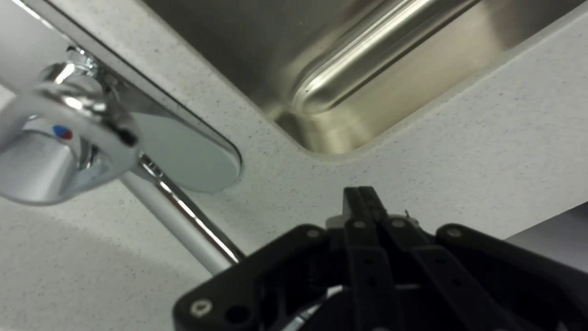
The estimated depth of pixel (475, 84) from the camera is 26.5 cm.
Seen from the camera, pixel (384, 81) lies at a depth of 36.2 cm.
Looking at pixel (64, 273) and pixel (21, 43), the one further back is pixel (64, 273).
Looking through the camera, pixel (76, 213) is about 30.5 cm away.
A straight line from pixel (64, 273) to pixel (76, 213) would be 5.2 cm long.
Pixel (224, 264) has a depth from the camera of 19.3 cm.
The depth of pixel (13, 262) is 25.9 cm.
